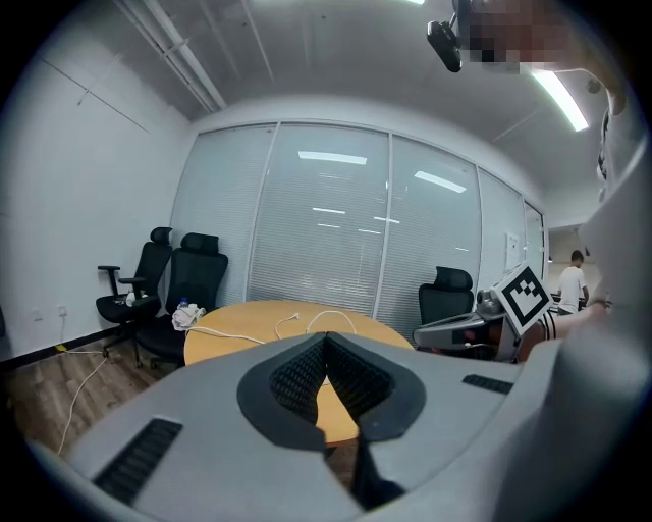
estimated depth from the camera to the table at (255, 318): 70 centimetres.
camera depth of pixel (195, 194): 121 centimetres.
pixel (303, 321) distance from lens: 77 centimetres.
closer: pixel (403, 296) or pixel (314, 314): Pixel (314, 314).
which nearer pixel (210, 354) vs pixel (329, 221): Pixel (210, 354).
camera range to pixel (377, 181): 116 centimetres.
